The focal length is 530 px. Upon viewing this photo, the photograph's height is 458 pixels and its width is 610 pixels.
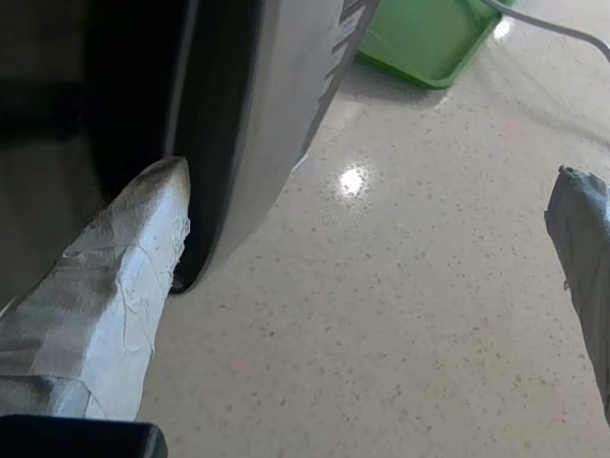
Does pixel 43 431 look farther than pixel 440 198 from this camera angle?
No

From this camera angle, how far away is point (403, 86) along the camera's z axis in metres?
0.384

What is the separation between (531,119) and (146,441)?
16.46 inches

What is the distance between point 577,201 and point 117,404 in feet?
0.307

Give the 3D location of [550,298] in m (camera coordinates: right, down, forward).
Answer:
(0.163, 0.046, 0.348)

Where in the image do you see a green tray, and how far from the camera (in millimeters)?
(450, 9), 429 millimeters

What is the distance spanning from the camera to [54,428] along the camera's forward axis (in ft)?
0.215

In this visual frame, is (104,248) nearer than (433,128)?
Yes

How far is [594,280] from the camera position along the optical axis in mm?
99

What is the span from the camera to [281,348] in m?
0.279

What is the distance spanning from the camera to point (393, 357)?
0.295 meters

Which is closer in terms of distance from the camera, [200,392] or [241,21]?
[241,21]

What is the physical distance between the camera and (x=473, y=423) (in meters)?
0.293

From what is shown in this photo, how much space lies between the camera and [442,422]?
28.7cm

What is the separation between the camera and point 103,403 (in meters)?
0.079

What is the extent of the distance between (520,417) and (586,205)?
0.240 metres

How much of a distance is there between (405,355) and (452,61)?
234mm

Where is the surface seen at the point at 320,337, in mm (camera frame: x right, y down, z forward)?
(9, 58, 287)
